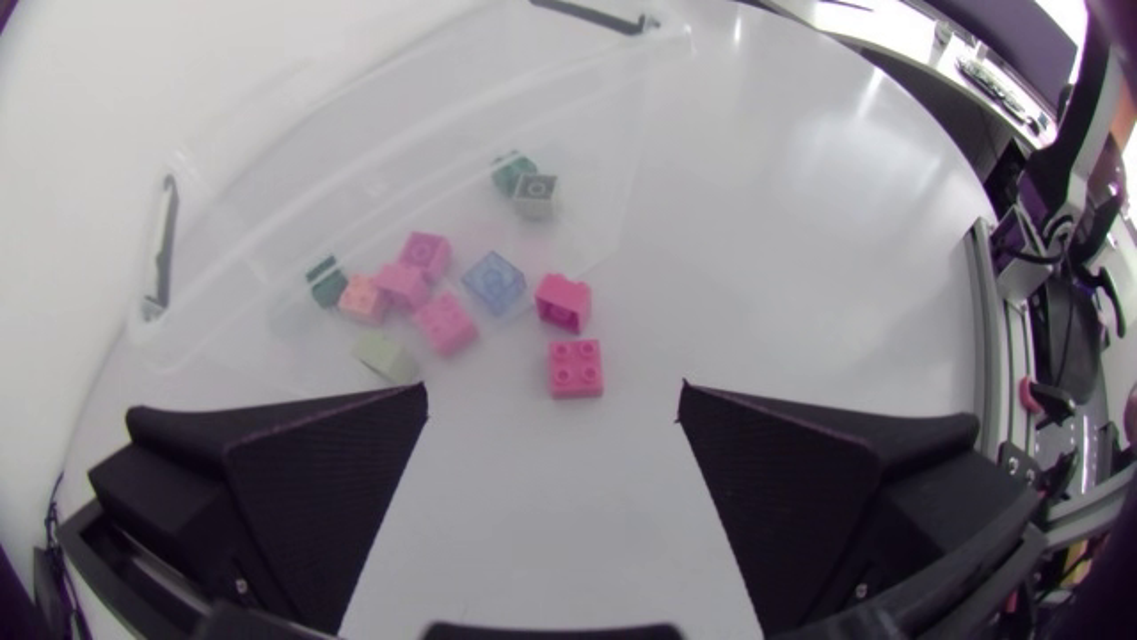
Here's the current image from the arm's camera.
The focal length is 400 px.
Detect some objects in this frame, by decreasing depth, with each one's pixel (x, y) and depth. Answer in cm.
- pink toy brick: [560, 301]; 24.9 cm
- pink toy brick: [574, 367]; 23.9 cm

